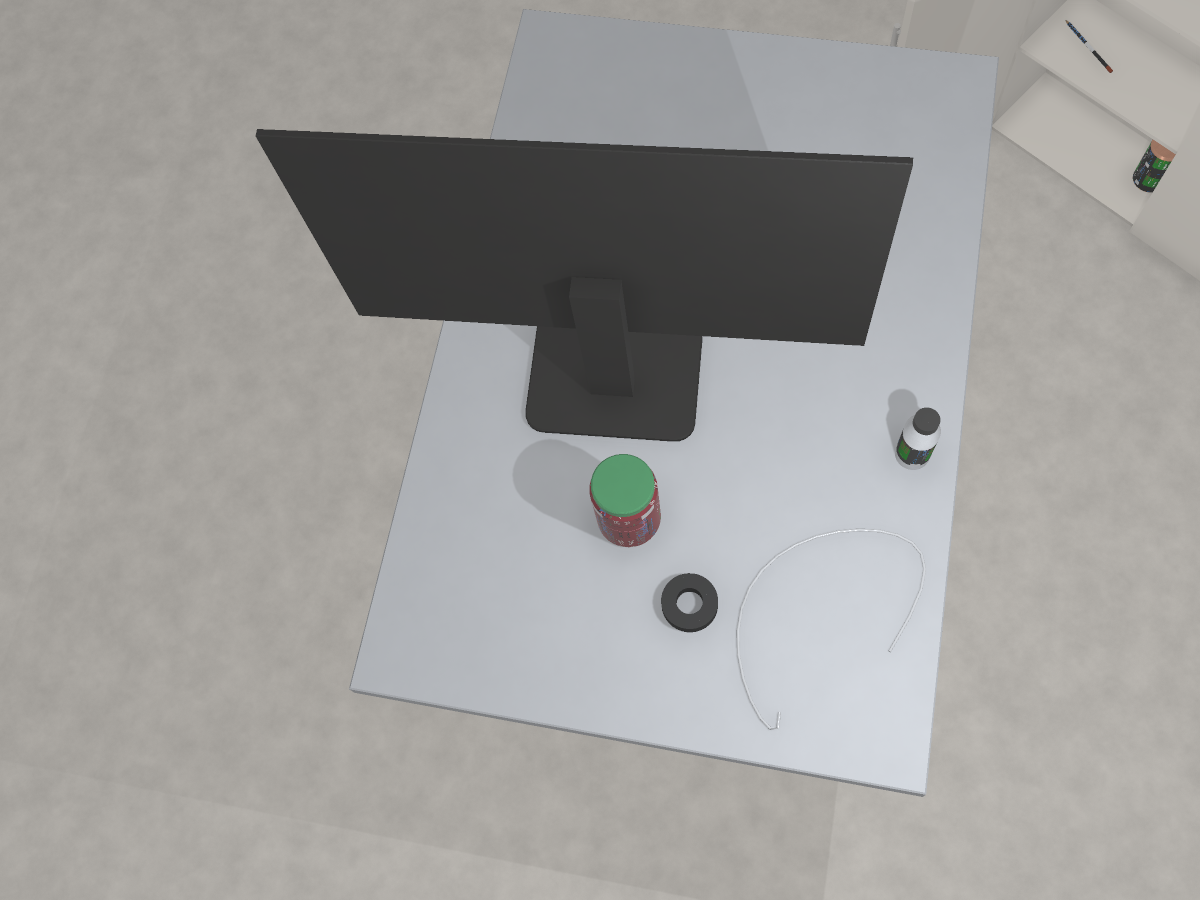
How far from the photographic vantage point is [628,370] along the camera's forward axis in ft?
5.045

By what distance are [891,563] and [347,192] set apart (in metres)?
0.771

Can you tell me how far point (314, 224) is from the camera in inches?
52.41

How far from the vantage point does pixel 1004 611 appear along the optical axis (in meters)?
2.310

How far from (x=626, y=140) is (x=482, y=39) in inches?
49.01

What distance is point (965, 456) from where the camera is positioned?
7.941 ft

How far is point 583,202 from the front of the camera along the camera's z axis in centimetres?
123.3

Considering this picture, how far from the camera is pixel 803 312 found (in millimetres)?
1402

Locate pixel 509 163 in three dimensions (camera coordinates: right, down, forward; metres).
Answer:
(-0.085, -0.270, 1.181)

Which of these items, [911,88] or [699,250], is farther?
[911,88]

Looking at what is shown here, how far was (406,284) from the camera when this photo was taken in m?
1.441

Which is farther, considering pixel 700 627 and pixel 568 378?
pixel 568 378

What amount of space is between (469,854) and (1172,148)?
1.819 meters

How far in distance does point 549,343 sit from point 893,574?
1.738ft

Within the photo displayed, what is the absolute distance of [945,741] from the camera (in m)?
2.237

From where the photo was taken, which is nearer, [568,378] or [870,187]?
[870,187]

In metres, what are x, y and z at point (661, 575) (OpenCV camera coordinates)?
(0.076, 0.154, 1.539)

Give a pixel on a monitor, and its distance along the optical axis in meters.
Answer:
(601, 254), 1.327 meters
